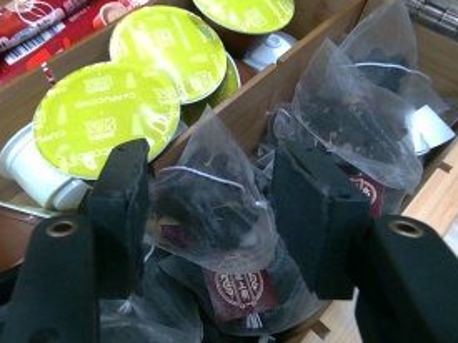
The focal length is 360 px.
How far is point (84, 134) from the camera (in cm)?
12.3
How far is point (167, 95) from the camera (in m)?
0.133
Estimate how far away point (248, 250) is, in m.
0.109
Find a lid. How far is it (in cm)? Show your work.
Position in the image: (110, 105)
Edges: (35, 141), (176, 94)
Size in pixels = √((176 - 35)² + (141 - 94)²) = 149 px
Actual size ≈ 5.2 cm
Depth = focal length × actual size / size in pixels = 360 × 5.2 / 149 = 12.6 cm
